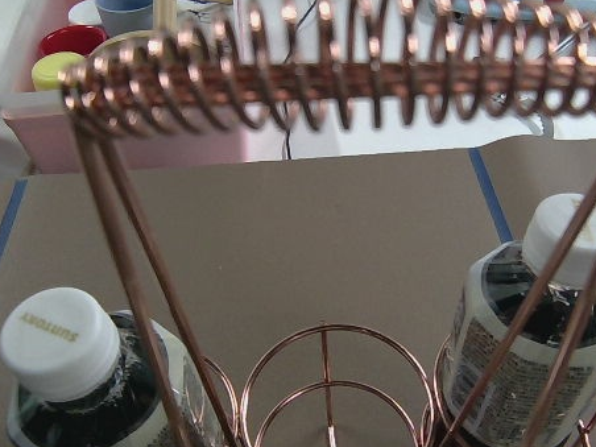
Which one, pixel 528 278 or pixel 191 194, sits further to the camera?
pixel 191 194

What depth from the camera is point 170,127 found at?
90 millimetres

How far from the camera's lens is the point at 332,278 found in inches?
18.17

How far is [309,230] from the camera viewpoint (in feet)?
1.630

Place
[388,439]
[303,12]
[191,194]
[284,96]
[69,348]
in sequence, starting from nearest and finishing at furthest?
[284,96]
[69,348]
[388,439]
[191,194]
[303,12]

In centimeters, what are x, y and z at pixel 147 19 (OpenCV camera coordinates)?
(-16.6, -22.5, 69.1)

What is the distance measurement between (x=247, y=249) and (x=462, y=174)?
200 millimetres

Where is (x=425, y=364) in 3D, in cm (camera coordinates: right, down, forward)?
(8.6, 9.6, 40.9)

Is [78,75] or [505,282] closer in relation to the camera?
[78,75]

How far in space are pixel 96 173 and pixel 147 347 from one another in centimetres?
4.3

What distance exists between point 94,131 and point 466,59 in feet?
0.181

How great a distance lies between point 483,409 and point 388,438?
14.1 cm

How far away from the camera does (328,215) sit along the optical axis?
1.660 ft

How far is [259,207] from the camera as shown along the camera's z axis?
0.516 metres

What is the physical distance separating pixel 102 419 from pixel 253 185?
0.351m

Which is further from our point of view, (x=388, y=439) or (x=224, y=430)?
(x=388, y=439)

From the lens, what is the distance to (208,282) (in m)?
0.466

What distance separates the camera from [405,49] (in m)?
0.087

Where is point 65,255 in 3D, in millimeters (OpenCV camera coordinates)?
(-181, 25, 492)

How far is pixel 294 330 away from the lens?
43.3 centimetres

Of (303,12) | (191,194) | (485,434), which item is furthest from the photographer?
(303,12)

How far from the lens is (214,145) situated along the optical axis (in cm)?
67.0

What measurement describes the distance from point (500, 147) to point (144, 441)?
445 millimetres
